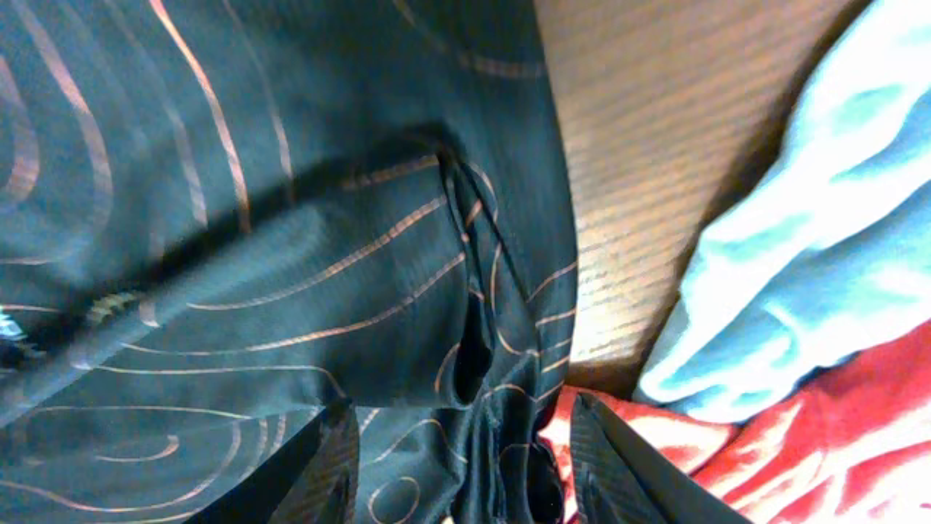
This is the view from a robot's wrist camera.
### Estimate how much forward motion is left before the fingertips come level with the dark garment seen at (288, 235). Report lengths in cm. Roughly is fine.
4

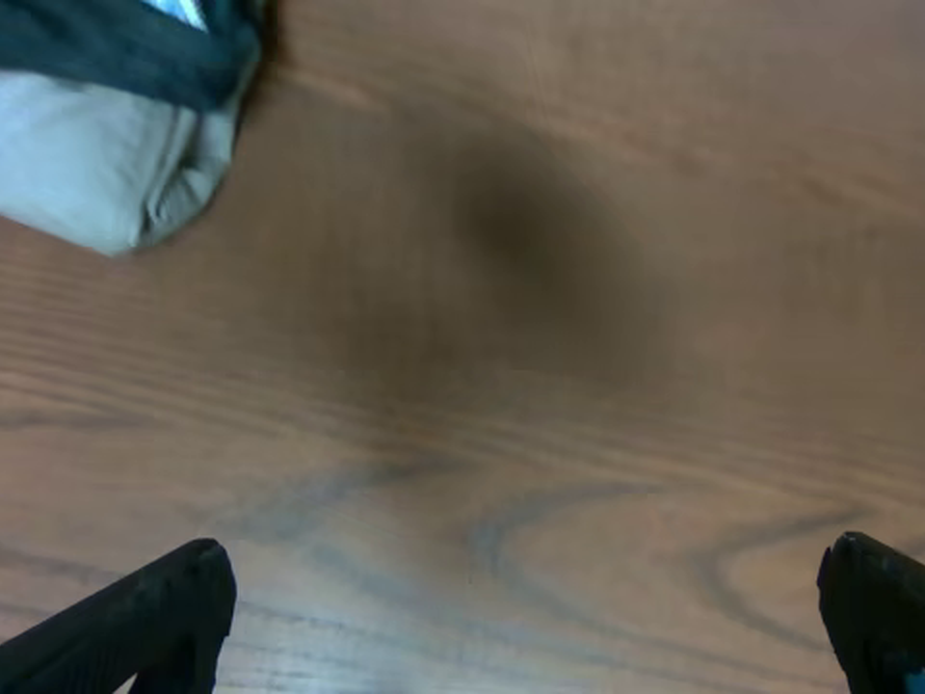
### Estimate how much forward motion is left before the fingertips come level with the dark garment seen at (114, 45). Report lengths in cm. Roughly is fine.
21

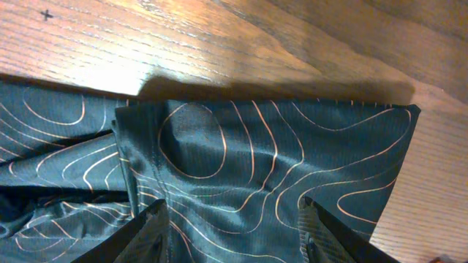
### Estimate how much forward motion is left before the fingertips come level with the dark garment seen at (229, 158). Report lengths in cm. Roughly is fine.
5

